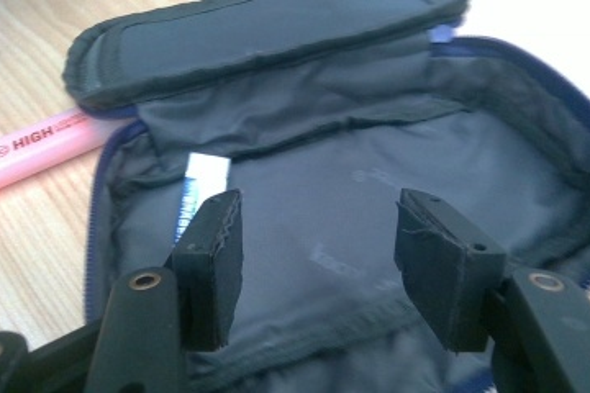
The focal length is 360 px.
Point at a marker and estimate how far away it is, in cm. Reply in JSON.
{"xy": [7, 159], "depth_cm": 17.0}
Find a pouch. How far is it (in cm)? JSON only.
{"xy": [354, 105], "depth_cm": 19.3}
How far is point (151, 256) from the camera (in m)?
0.149
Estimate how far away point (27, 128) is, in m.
0.178
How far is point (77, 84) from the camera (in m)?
0.176
